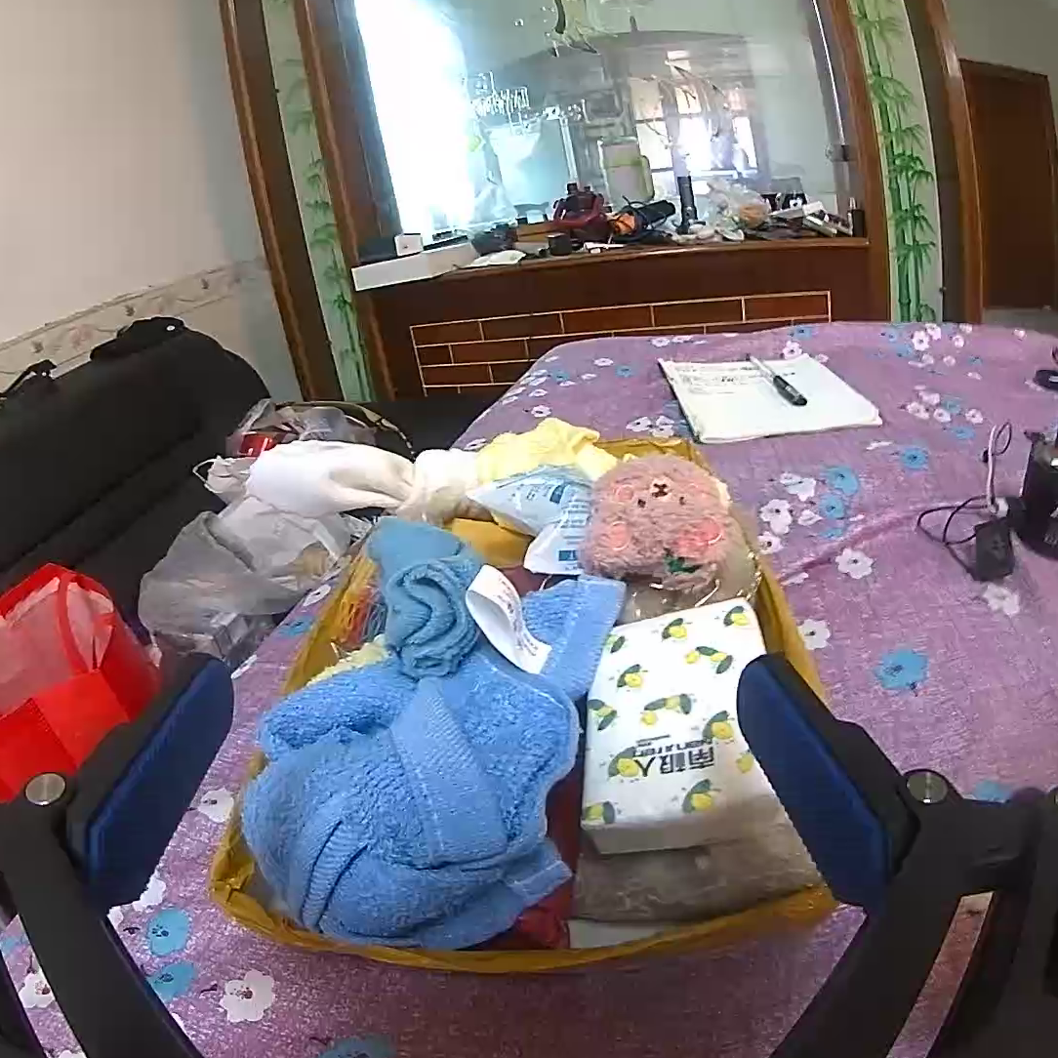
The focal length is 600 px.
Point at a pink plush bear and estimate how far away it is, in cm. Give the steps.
Location: (659, 511)
Edges: (648, 578), (672, 455)
Apparent size = sqrt((672 - 648)**2 + (578 - 455)**2) = 125 px
Physical size ~ 4.7 cm
Depth = focal length * physical size / apparent size = 600 * 4.7 / 125 = 22.6 cm
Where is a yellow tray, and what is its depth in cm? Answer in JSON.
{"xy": [255, 897], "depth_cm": 14.0}
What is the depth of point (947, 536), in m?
0.28
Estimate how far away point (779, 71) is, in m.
1.02
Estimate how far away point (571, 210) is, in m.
1.26
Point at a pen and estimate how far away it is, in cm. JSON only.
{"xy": [791, 391], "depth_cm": 49.5}
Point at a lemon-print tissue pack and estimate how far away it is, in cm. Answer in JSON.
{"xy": [670, 720], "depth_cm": 14.8}
